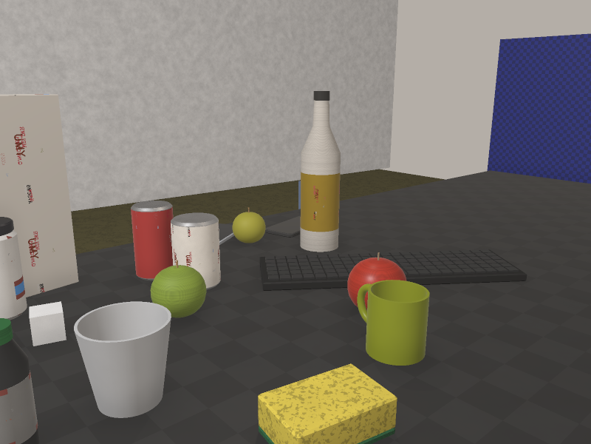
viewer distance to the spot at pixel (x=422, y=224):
1.203 m
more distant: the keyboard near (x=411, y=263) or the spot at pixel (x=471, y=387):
the keyboard near (x=411, y=263)
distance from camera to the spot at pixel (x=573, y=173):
1.746 m
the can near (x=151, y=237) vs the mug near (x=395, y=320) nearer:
the mug
